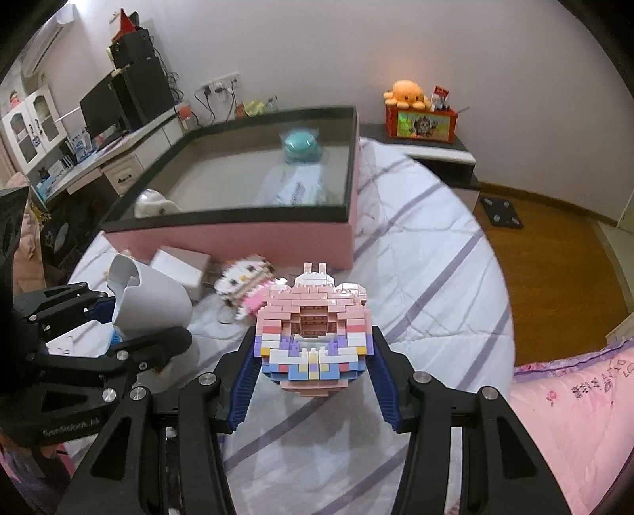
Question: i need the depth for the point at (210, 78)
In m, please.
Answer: roughly 0.932 metres

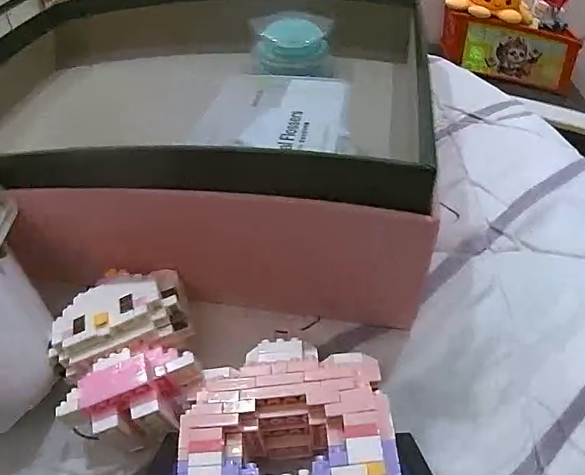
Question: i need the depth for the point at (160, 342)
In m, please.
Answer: roughly 0.118 metres

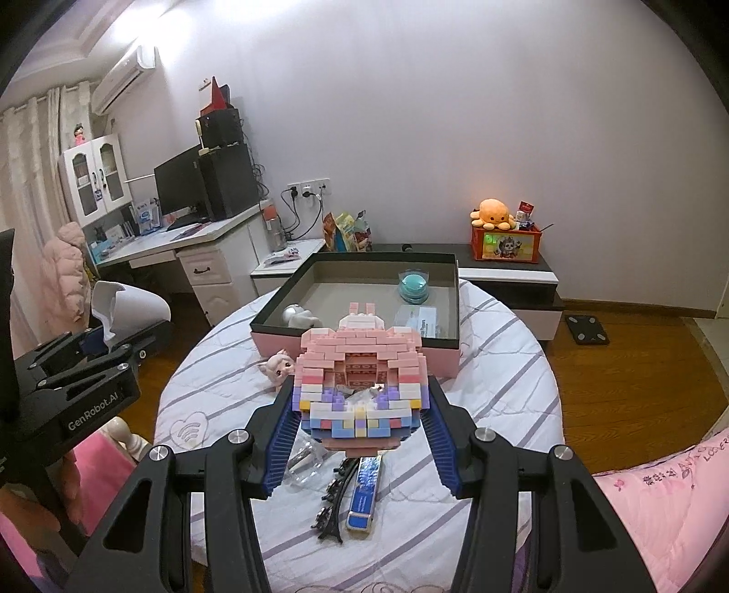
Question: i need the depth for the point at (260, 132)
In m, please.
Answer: roughly 1.259 metres

